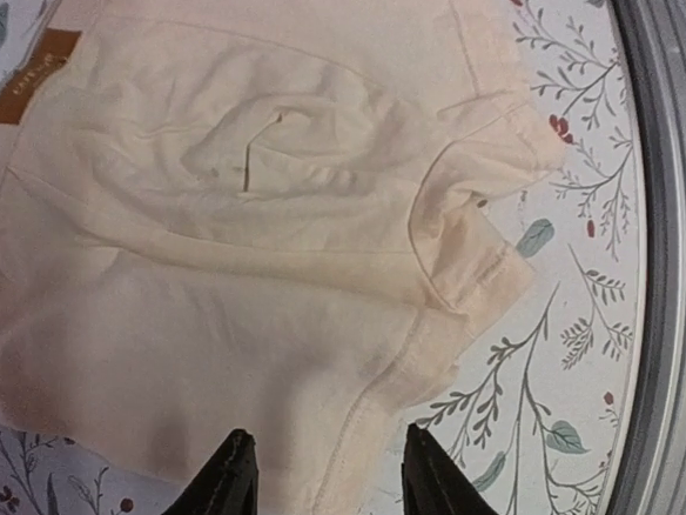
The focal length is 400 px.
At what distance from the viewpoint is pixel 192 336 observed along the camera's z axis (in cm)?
13.9

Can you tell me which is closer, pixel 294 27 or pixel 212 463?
pixel 212 463

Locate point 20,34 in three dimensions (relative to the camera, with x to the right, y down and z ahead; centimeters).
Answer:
(-16.1, -11.1, 13.3)

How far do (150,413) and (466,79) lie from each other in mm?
195

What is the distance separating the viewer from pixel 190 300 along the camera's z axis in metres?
0.134

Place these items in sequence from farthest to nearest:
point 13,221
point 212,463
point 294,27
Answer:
point 294,27 → point 13,221 → point 212,463

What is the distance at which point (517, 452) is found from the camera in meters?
0.158

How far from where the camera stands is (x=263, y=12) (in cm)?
15.2

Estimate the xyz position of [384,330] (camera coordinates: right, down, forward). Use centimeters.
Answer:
(1.3, 2.3, 12.4)

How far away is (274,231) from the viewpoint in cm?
14.7

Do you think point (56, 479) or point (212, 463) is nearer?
point (212, 463)

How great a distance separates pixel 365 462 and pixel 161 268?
109mm

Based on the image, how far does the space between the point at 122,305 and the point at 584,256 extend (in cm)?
20.2

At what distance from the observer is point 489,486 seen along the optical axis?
0.508 feet

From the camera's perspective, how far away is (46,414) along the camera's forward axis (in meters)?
0.127

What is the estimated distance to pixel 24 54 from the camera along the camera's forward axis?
133mm

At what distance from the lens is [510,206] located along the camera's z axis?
0.164 metres

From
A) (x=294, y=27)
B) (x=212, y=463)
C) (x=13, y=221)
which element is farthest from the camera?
(x=294, y=27)

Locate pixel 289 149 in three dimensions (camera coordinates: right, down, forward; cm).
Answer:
(-2.1, -4.1, 15.0)

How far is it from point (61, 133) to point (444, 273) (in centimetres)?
16.1

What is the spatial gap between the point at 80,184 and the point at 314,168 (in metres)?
0.092

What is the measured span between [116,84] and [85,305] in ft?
0.303
